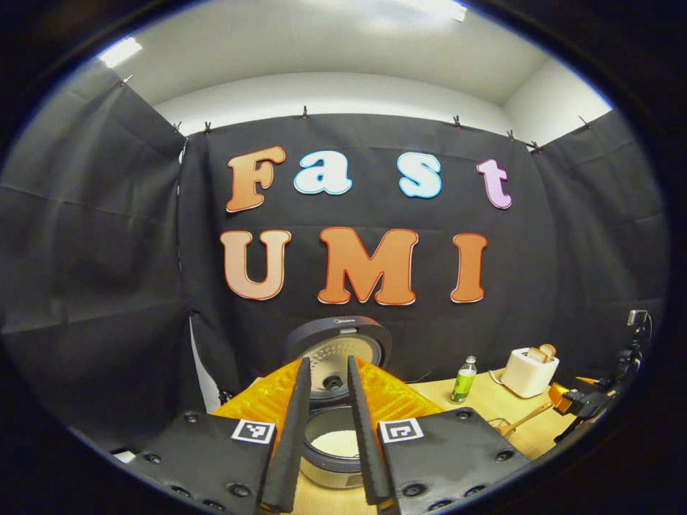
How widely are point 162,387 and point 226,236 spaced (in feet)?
2.72

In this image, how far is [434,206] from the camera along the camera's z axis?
2.686 ft

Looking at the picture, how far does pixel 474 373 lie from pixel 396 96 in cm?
144.6

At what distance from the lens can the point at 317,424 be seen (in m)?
0.39

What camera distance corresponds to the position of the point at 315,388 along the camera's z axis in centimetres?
41.6

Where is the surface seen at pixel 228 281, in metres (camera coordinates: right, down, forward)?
(-0.482, 0.115, 0.873)

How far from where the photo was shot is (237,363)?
928 mm

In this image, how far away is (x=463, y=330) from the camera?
2.585 ft

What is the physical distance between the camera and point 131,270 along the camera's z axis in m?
0.56

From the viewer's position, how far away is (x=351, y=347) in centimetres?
41.0

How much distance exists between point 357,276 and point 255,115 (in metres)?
1.05

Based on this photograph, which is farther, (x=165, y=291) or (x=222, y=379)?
(x=222, y=379)

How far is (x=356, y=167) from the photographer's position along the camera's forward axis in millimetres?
864

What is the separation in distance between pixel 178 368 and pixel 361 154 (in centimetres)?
133.9

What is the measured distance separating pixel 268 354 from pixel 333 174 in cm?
89.8

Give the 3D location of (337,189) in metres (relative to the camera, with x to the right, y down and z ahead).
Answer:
(-0.020, -0.299, 0.857)

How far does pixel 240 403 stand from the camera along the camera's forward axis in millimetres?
76

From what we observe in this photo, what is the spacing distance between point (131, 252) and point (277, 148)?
2.588 ft

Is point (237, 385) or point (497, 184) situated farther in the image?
point (237, 385)

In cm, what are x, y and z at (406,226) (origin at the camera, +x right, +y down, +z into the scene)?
(23.8, -13.1, 82.5)

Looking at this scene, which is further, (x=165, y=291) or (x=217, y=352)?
(x=217, y=352)
